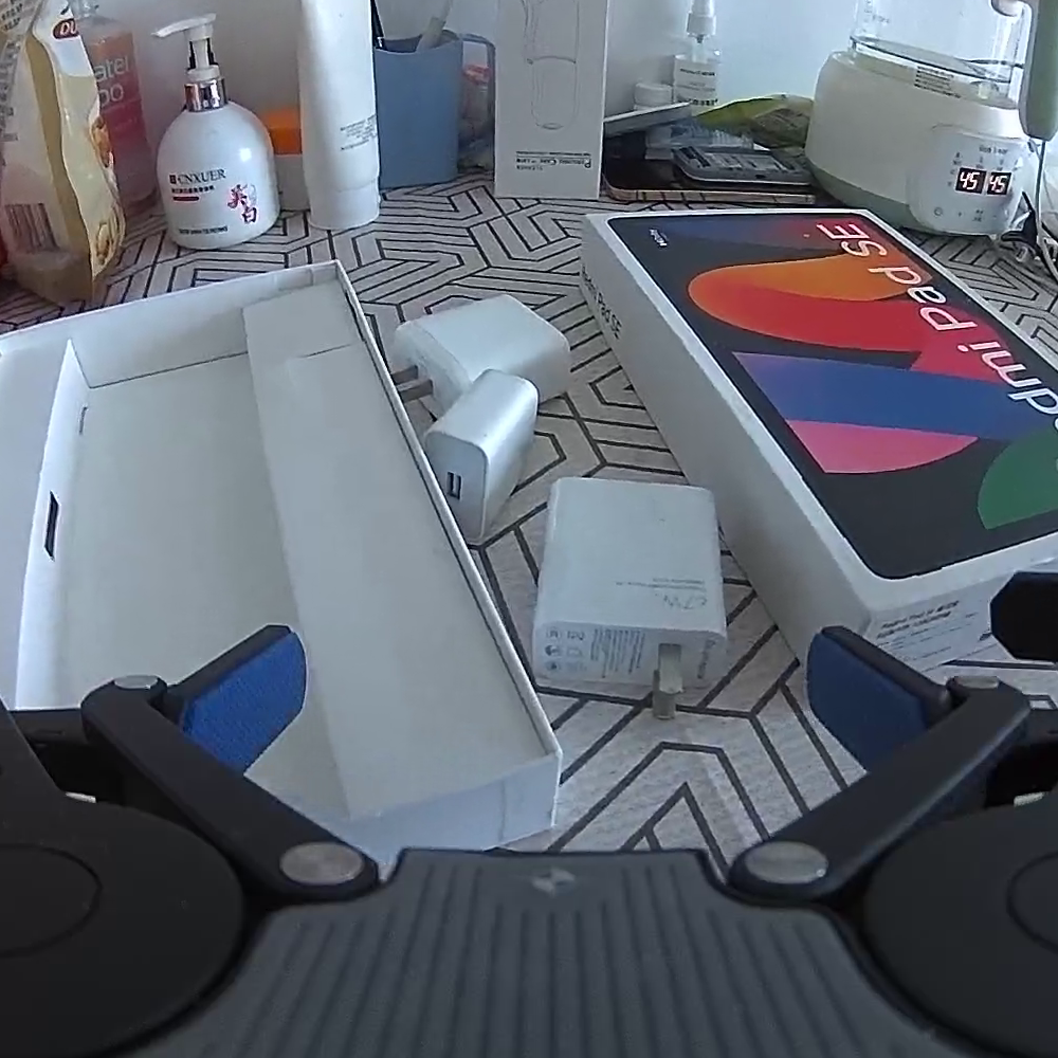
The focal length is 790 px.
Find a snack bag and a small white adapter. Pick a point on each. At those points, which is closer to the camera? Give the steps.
Snack bag: at (42, 132), depth ≈ 31.7 cm
Small white adapter: at (631, 571), depth ≈ 22.2 cm
Comparison: 22.2 < 31.7
Closer to the camera: small white adapter
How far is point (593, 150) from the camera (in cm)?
49.7
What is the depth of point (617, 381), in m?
0.346
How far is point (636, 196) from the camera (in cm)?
51.9
